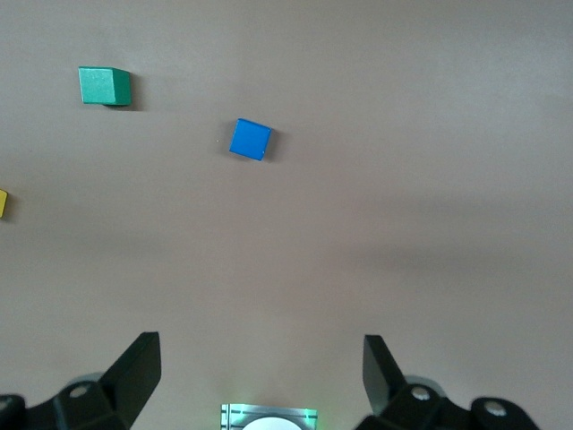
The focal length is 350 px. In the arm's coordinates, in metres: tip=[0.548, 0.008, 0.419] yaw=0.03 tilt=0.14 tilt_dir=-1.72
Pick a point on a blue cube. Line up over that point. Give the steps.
Blue cube: at (252, 136)
Spot straight below the gripper: (285, 188)
Gap right in the image: about -0.046 m
Gap up in the image: about 0.085 m
Image right, in the arm's axes = (cos(yaw), sin(yaw)) = (cos(0.03), sin(0.03)) = (1.000, 0.030)
Image up, in the arm's axes = (-sin(yaw), cos(yaw)) = (-0.030, 1.000)
Move = gap right * image right + gap up * image up = -0.046 * (1.000, 0.030) + 0.085 * (-0.030, 1.000) = (-0.049, 0.084) m
Goal = tip + move = (0.548, 0.008) + (-0.049, 0.084) = (0.499, 0.092) m
Distance to move = sqrt((-0.049)^2 + 0.084^2) = 0.097 m
Lined up to begin with (within 0.02 m)? 0.097 >= 0.02, so no
